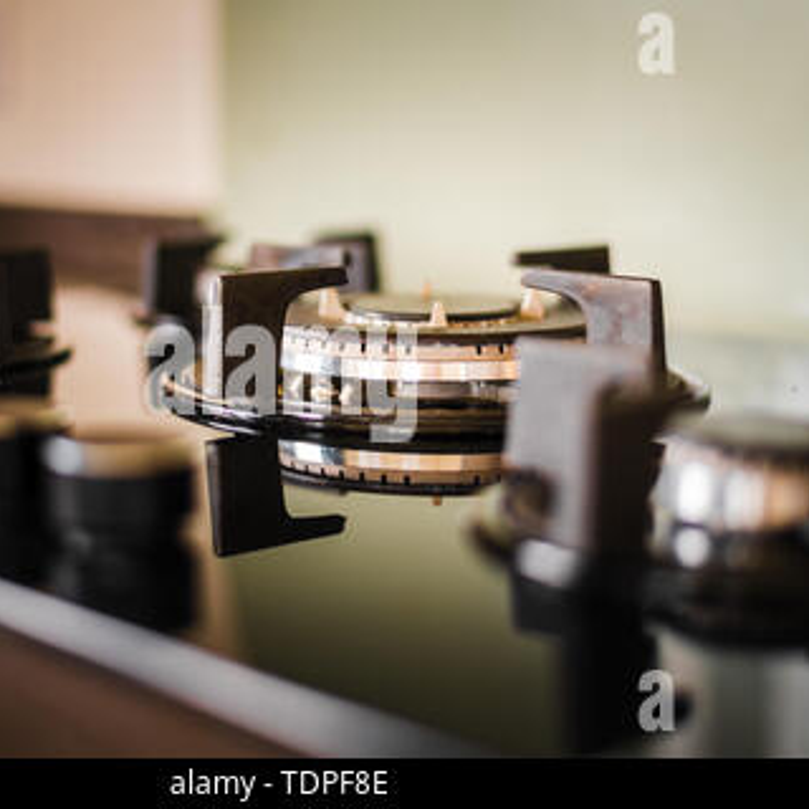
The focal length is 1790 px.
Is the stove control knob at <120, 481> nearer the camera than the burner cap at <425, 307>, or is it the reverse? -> It looks like the stove control knob is nearer.
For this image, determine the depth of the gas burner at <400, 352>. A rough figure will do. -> The gas burner at <400, 352> sits about 63 cm away.
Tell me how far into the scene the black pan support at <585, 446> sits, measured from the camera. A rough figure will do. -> Somewhere near 47 cm.
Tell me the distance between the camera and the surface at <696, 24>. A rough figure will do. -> I'd say 83 cm.
